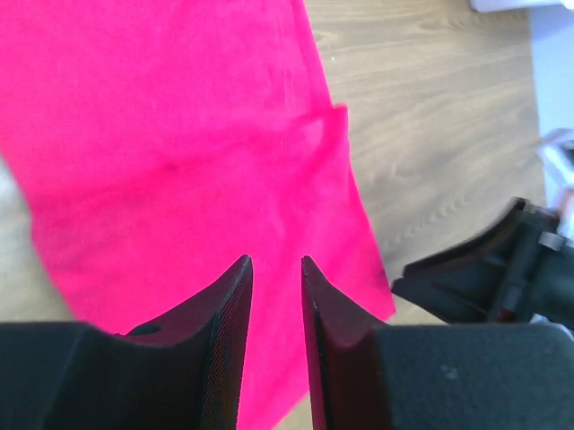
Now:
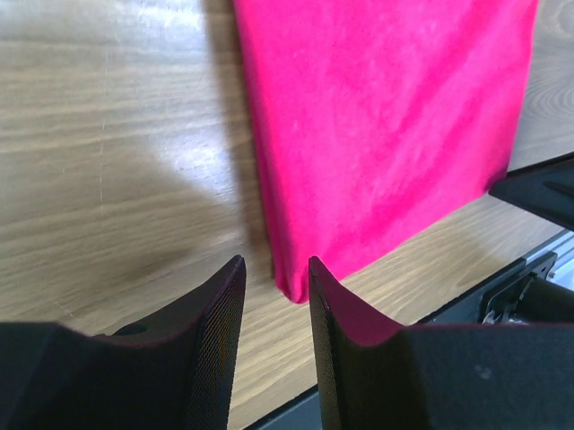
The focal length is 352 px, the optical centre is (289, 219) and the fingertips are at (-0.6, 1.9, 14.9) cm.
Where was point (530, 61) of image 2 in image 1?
[371, 225]
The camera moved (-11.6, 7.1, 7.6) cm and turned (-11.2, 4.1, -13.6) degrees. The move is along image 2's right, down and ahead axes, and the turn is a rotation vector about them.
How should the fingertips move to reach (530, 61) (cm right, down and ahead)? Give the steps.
In image 1: (371, 225)
Lens distortion: small
With the camera's turn undone = (371, 225) rotated by (11.2, -4.1, 13.6) degrees = (350, 173)
Shift in x = 350 - 530 = -180 px
Pixels from centre = 350 - 289 = 61 px
Depth = (focal length × move right - pixels from centre × move ahead) / shift = (352 × (-11.6) - 61 × 7.6) / (-180) = (-4083.2 - 463.6) / (-180) = -4546.8 / (-180) = 25.3 cm
Right of the camera ≈ 17.6 cm
Down from the camera ≈ -11.5 cm
From the fingertips = (right, down, depth) - fingertips = (17.6, -11.5, 25.3) - (-0.6, 1.9, 14.9) = (18.2, -13.4, 10.4) cm
Between the fingers? no
